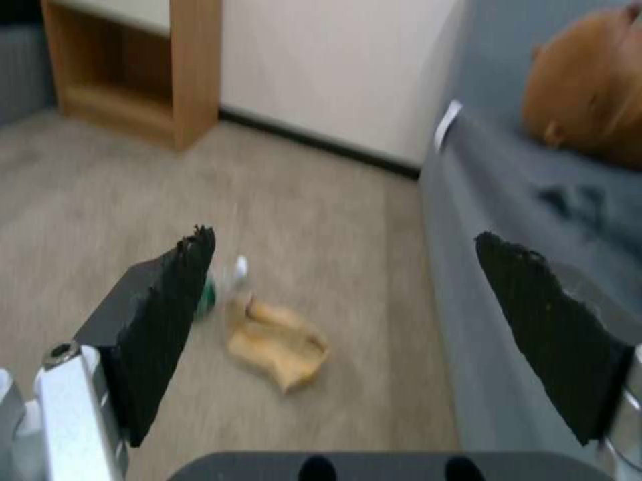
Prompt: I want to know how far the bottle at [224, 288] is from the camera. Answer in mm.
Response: 652 millimetres

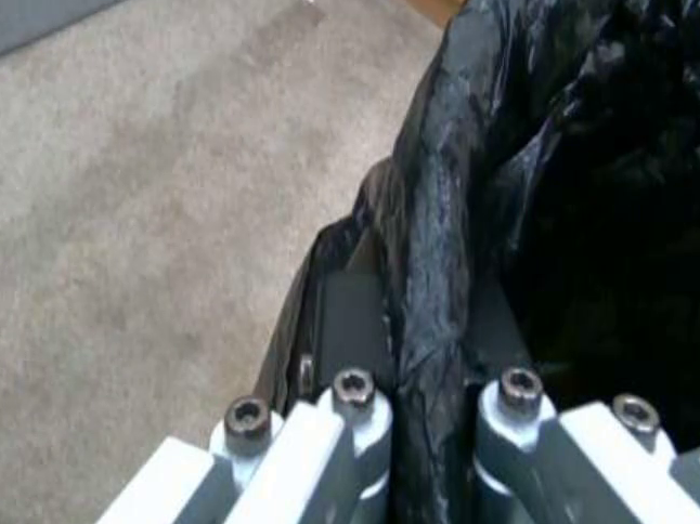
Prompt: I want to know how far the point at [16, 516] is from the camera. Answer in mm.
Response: 353 millimetres

